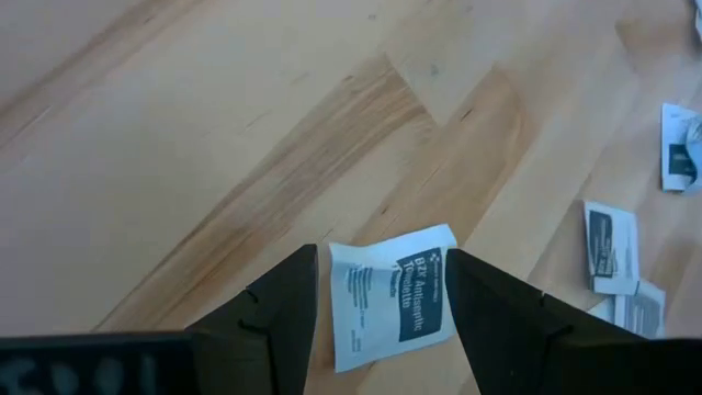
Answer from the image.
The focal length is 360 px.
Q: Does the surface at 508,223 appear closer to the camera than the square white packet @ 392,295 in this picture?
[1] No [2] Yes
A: 1
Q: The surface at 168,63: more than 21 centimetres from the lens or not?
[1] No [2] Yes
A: 1
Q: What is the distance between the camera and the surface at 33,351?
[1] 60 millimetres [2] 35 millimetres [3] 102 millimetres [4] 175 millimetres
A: 2
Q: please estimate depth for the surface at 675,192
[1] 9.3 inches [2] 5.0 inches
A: 1
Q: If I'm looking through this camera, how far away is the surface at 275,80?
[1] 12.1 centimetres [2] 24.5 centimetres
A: 1
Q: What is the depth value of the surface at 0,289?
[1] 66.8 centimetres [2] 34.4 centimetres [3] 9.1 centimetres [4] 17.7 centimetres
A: 3
